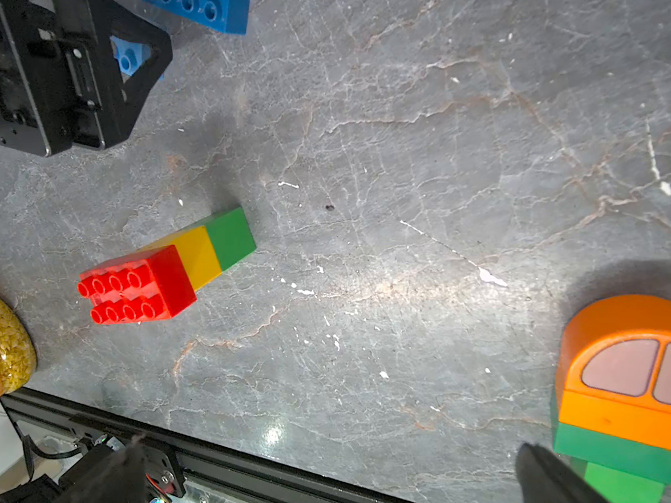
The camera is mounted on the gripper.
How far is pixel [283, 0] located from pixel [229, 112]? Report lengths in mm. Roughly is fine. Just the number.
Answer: 73
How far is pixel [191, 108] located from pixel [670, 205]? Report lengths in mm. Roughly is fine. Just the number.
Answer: 275
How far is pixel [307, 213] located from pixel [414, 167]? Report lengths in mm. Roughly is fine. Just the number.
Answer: 77
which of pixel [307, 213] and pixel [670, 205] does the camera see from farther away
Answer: pixel [307, 213]
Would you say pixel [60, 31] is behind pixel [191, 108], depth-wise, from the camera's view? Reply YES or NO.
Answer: NO
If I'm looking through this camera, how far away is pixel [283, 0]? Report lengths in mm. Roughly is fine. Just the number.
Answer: 211
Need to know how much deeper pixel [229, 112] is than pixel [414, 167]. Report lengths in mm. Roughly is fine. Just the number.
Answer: 37
